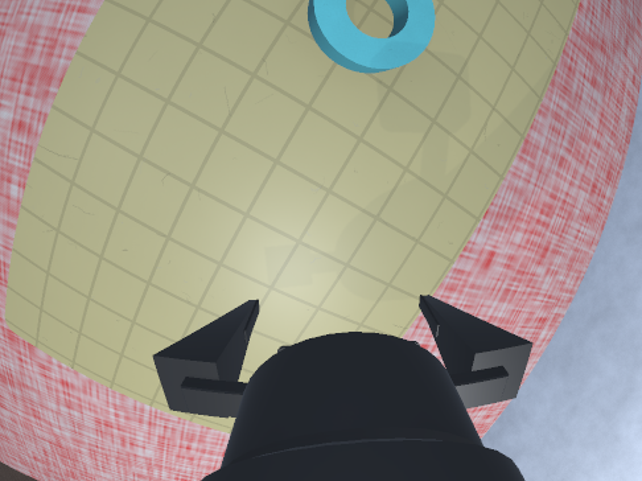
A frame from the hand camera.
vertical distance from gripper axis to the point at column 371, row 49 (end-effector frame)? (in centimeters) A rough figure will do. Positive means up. +12
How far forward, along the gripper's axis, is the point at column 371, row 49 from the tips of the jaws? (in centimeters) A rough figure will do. 1
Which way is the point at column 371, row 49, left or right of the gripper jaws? right
